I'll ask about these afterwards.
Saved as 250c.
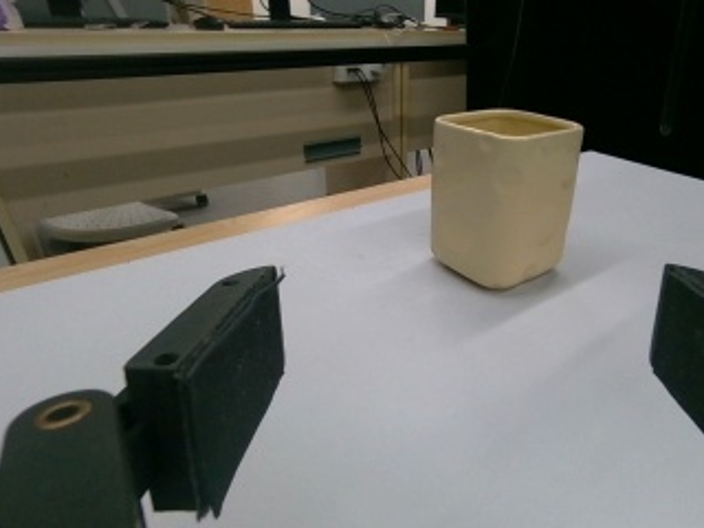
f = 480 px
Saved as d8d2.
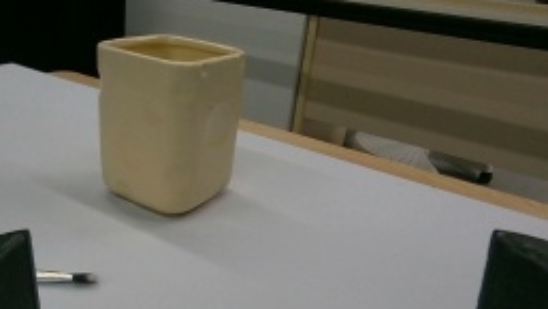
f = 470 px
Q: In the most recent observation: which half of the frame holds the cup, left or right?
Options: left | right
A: left
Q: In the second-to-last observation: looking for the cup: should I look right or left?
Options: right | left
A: right
